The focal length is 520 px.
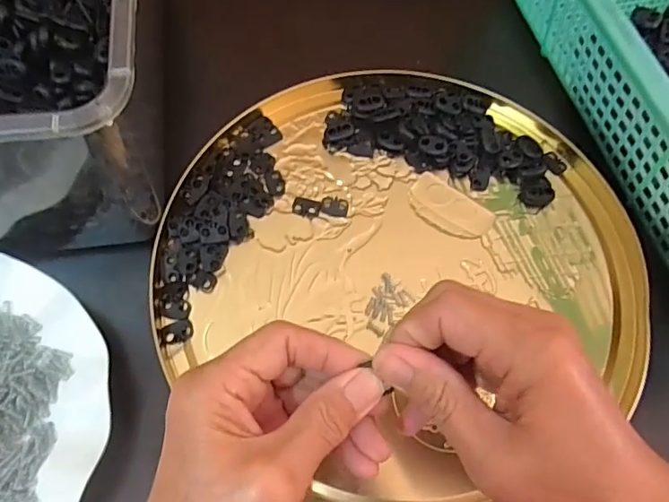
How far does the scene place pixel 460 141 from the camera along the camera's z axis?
0.360 metres

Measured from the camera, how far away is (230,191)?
0.343m

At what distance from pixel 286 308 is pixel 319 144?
0.124 metres

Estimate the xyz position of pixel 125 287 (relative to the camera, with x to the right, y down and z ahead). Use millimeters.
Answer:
(-126, 22, 314)

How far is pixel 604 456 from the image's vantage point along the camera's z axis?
188 millimetres

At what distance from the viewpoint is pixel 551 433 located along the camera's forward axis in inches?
7.37

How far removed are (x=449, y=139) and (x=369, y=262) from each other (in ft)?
0.349

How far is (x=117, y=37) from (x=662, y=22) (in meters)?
0.406

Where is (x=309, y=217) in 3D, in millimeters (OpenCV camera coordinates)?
(-16, -22, 343)

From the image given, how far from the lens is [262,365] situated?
21.1 centimetres

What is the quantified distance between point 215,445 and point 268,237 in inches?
6.52

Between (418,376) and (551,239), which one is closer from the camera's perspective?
(418,376)

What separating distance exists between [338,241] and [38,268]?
0.593ft

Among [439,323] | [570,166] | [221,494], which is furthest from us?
[570,166]

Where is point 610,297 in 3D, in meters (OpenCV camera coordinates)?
(0.173, 0.029, 0.325)

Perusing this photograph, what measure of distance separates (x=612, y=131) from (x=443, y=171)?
0.112 metres

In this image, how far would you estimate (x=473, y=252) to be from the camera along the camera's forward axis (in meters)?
0.335

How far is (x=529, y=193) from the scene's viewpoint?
1.160 feet

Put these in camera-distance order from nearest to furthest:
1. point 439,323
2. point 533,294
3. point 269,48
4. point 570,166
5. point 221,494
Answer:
point 221,494, point 439,323, point 533,294, point 570,166, point 269,48

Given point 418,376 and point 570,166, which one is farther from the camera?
point 570,166

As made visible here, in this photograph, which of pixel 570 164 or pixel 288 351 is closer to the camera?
pixel 288 351

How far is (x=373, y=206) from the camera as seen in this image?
34.7cm

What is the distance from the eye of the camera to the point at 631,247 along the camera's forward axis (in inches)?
12.90
